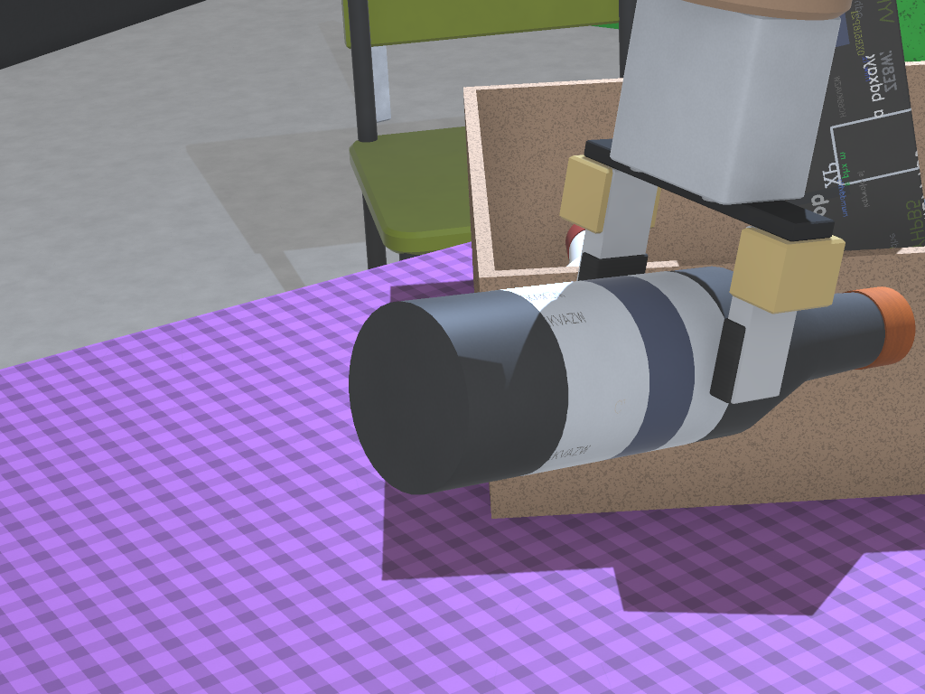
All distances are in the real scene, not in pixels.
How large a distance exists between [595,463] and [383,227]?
1.55 meters

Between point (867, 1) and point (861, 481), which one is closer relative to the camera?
point (867, 1)

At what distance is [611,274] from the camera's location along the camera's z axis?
2.242ft

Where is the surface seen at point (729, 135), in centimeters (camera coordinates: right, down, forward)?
(8.4, -6.6, 61.4)

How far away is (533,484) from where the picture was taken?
896 mm

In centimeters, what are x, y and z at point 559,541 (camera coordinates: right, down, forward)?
(4.4, 8.8, 88.0)

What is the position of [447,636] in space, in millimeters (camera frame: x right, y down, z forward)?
(-6, 120, 812)

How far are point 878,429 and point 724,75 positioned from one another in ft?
1.05

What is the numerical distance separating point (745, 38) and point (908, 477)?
0.35 meters

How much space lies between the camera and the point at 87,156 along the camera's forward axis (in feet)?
13.99

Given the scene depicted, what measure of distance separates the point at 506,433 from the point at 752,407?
0.11m

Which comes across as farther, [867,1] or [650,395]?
[867,1]

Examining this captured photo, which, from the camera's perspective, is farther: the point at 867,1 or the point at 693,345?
the point at 867,1

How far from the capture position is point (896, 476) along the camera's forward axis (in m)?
0.90

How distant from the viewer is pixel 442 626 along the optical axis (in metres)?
0.82

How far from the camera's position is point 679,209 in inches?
45.48

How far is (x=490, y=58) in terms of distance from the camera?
15.852ft

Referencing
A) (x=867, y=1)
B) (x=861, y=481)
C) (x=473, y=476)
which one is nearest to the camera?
(x=473, y=476)

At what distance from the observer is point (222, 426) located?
1009 millimetres

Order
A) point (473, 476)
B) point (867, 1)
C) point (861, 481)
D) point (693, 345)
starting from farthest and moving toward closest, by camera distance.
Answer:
point (861, 481)
point (867, 1)
point (693, 345)
point (473, 476)

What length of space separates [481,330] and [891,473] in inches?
14.51

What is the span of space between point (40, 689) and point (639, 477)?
0.933ft

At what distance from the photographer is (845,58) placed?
84.0 centimetres
